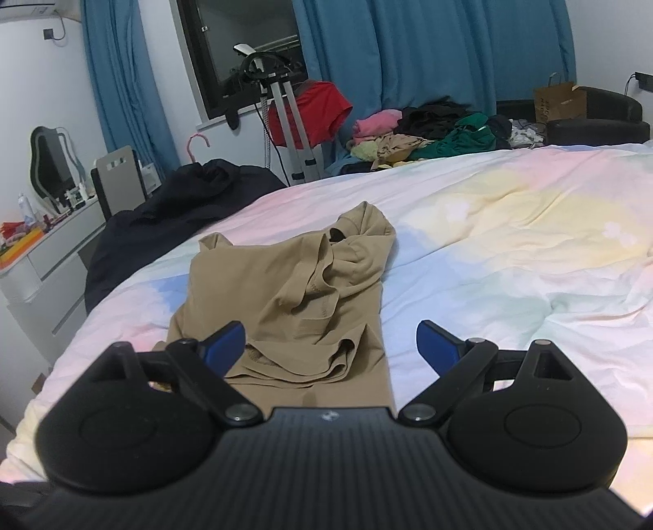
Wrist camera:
Give me the range from the camera to the point at (x=554, y=62).
Depth: 116.4 centimetres.
Depth of the bed near (x=510, y=253) from the viewer?
Maybe 36.6 centimetres.
What's the camera depth reading for the point at (x=359, y=107)?
139.2 centimetres or so.
What's the camera depth reading for the point at (x=276, y=103)?
That's 102.6 centimetres.
Can you tell me which is farther away, the point at (x=383, y=396) or the point at (x=200, y=166)?
The farther one is the point at (x=200, y=166).
If I'm looking through this camera, how far away is the point at (x=574, y=219)?
About 37.3 centimetres.
